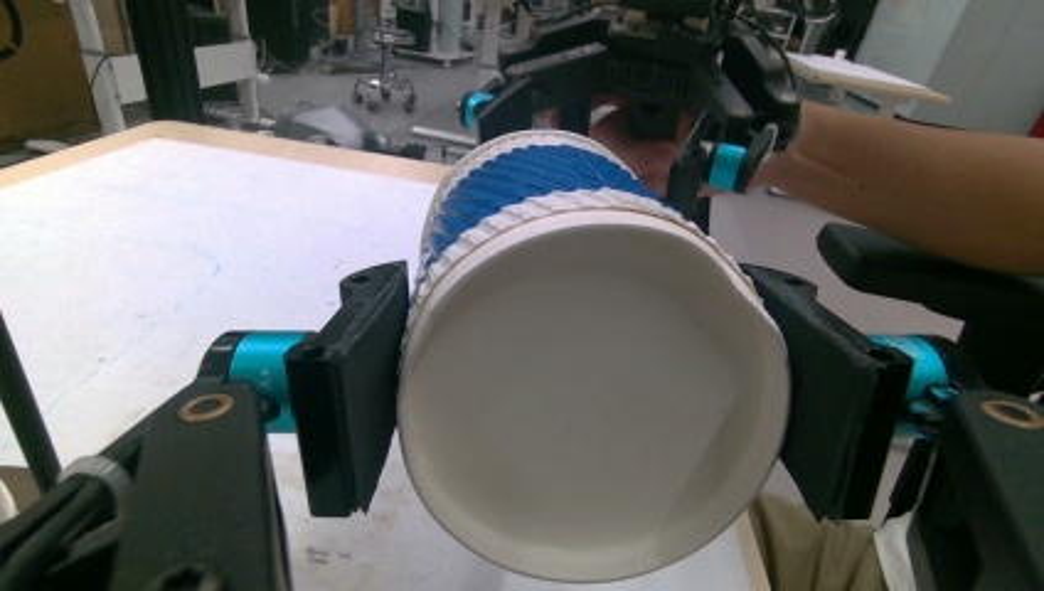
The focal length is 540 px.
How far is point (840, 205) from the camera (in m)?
0.332
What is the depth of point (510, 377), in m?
0.079
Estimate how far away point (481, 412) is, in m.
0.080
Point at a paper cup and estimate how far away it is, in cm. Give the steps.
Location: (597, 387)
Edges: (409, 327), (786, 401)
Span in the image = √((786 - 409)² + (401 - 327)²) = 384 px
Real span ≈ 5.6 cm
Distance = focal length · real span / span in the image = 540 · 5.6 / 384 = 7.9 cm
